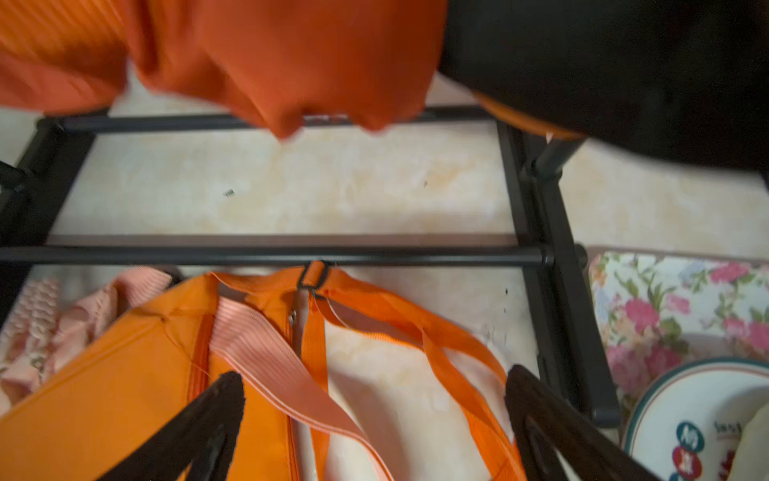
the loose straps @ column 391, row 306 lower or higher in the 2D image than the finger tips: higher
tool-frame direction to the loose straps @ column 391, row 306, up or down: down
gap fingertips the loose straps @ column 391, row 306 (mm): 140
